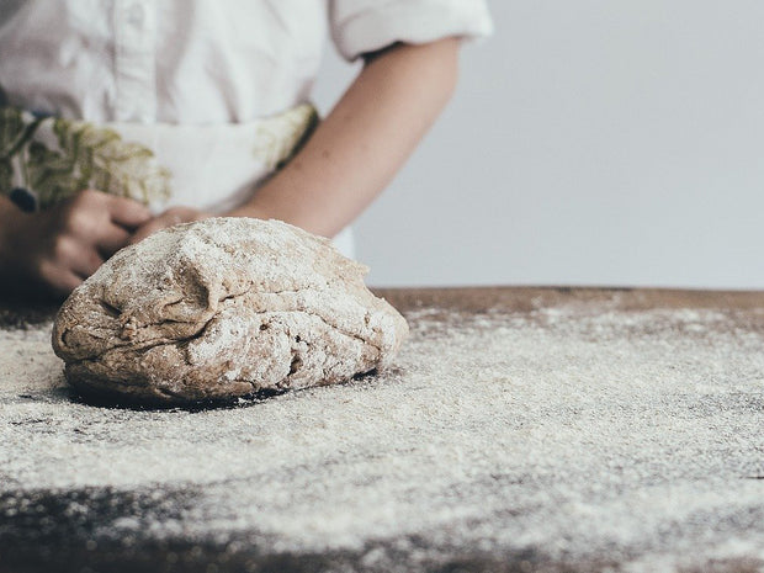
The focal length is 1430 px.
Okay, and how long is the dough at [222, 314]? 21 centimetres
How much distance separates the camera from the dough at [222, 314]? 87 centimetres
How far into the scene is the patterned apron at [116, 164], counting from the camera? 119 centimetres
